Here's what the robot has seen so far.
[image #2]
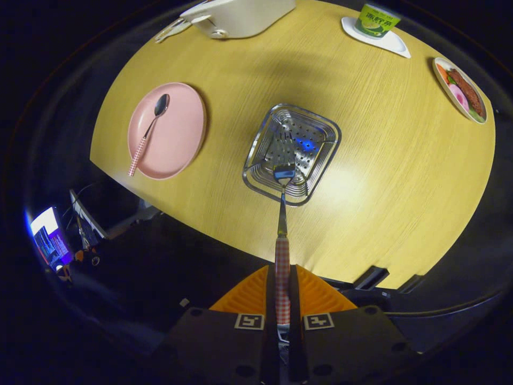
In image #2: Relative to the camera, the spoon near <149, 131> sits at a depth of 303 millimeters.
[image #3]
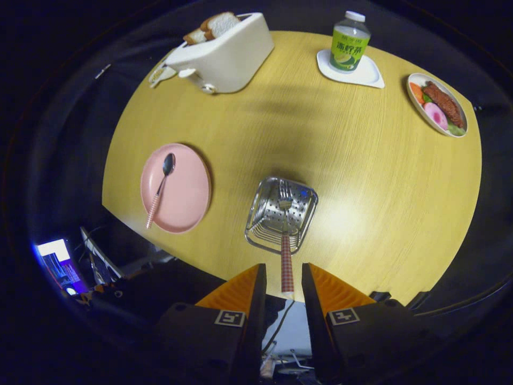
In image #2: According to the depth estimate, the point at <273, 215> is 287 millimeters from the camera.
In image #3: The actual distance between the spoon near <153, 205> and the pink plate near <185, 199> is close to 100 millimeters.
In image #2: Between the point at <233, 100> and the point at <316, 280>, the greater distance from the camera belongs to the point at <233, 100>.
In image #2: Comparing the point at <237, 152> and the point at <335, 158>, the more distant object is the point at <237, 152>.
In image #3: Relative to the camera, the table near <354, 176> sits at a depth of 259 millimeters.
